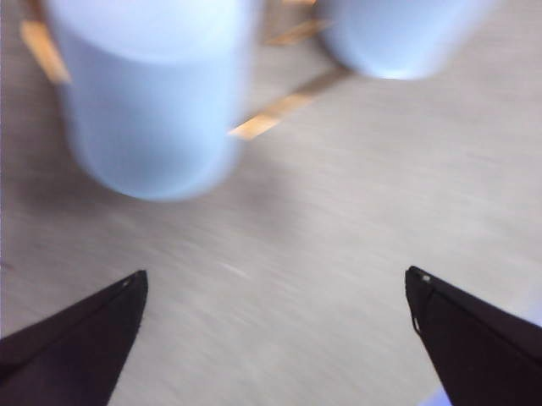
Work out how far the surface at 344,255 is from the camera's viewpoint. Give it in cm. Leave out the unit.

28.2

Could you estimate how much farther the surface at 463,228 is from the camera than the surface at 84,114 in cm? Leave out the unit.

16.0

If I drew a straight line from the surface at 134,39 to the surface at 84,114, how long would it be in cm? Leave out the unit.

5.5

